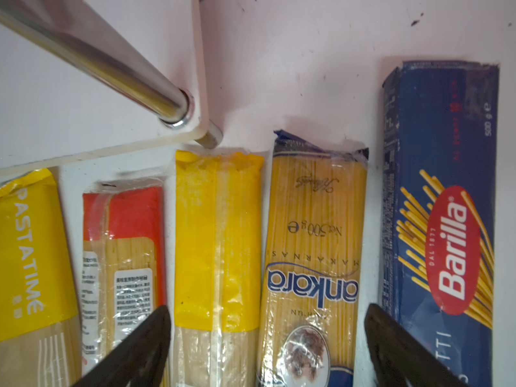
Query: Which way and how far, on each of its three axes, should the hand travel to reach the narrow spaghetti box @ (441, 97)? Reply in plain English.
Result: 13.5cm to the right, 7.4cm up and 11.1cm forward in the hand's frame.
